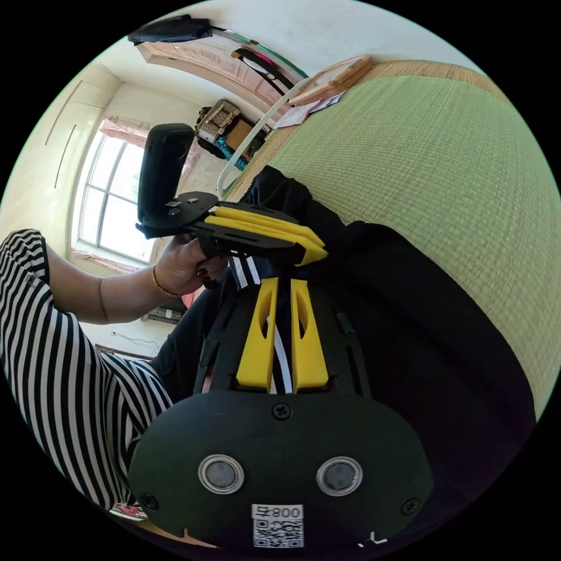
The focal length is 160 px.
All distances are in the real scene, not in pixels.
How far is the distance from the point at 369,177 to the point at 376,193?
4.8cm

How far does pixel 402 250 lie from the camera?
155mm

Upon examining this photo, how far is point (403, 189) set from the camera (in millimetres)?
188

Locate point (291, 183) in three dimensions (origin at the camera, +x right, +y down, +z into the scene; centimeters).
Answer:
(2.1, -22.9, 33.1)

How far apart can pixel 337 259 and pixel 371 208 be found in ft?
0.386

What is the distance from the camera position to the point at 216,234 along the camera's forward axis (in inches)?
4.68

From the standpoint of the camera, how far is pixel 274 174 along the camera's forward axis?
402mm

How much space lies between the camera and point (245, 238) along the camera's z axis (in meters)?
0.124

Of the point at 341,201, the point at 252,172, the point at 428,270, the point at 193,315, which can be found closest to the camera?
the point at 428,270

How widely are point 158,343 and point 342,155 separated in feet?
15.683

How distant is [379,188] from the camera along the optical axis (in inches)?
8.68

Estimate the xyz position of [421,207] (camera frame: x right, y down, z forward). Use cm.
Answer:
(19.4, -10.8, 16.5)

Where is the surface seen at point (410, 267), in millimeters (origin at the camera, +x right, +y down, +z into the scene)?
(135, -18, 142)

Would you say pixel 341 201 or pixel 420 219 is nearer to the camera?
pixel 420 219

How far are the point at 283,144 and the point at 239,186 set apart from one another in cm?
33.7

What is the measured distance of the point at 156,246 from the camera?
3.158m

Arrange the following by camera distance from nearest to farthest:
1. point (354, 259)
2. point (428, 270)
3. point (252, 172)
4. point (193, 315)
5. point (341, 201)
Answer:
point (428, 270) → point (354, 259) → point (341, 201) → point (193, 315) → point (252, 172)

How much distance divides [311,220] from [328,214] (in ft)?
0.106

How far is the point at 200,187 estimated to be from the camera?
2.829 m

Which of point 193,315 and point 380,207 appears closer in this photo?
point 380,207

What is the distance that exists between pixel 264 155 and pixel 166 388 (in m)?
1.069

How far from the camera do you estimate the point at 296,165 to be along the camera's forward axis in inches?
17.16
